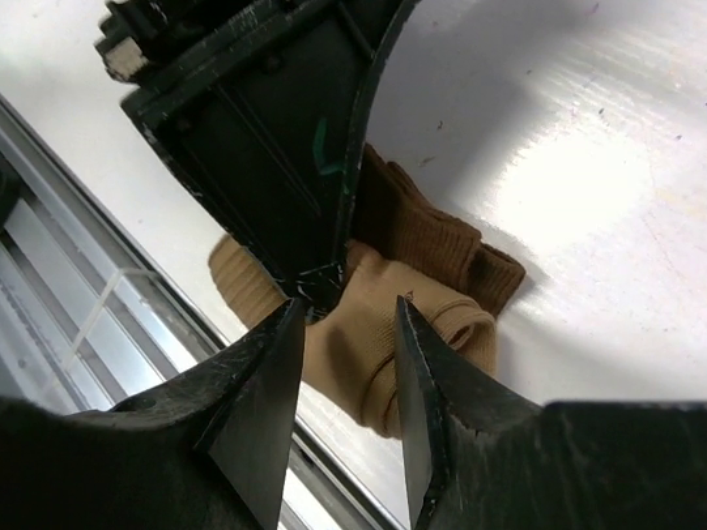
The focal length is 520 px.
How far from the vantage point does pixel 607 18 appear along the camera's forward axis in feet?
0.558

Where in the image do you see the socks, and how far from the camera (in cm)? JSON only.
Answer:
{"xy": [362, 328], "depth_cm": 16.0}

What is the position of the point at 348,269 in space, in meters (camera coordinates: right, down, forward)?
(-0.002, 0.001, 0.168)

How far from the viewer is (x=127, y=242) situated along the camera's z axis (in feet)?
0.874

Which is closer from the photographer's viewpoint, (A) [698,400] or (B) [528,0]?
(A) [698,400]

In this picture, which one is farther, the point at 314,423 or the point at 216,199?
the point at 314,423

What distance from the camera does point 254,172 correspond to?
0.492 feet

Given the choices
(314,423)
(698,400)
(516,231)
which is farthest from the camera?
(314,423)

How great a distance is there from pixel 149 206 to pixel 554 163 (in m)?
0.191

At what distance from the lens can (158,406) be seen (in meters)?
0.076

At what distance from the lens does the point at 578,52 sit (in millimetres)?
173

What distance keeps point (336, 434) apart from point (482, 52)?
15.4cm

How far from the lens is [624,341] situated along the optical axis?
0.510ft

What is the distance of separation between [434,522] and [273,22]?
11.7 centimetres

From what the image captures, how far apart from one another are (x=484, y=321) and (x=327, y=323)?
0.163 ft

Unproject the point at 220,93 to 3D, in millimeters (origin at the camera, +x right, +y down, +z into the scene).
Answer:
(-35, -46, 136)

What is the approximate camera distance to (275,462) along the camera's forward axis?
114 mm

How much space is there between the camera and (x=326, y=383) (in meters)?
0.167
